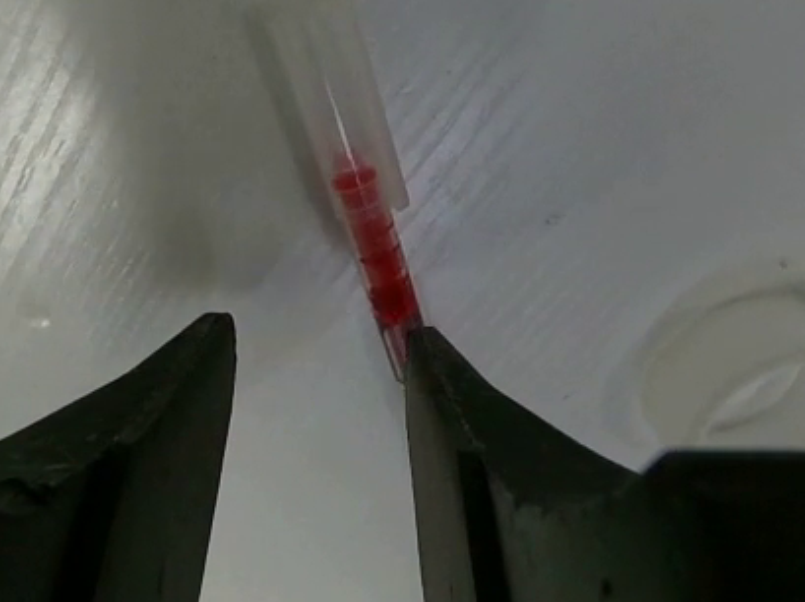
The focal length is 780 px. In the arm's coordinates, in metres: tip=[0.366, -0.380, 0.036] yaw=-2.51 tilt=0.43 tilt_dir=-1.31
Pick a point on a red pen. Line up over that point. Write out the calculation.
Red pen: at (367, 231)
Going straight down, the gripper lands at: (305, 290)
Error right in the picture ≈ 0.012 m
Error up in the picture ≈ 0.016 m
Picture right, in the arm's axes = (cos(yaw), sin(yaw)) = (cos(-2.51), sin(-2.51)) = (-0.807, -0.590)
Picture up, in the arm's axes = (-sin(yaw), cos(yaw)) = (0.590, -0.807)
Move = error right × picture right + error up × picture up = 0.012 × (-0.807, -0.590) + 0.016 × (0.590, -0.807) = (0.000, -0.020) m
Goal = tip + move = (0.366, -0.380) + (0.000, -0.020) = (0.366, -0.400) m
Distance to move = √(0.000² + (-0.020)²) = 0.02000 m
Lined up before moving (within 0.02 m)? 0.02000 ≥ 0.02, so no
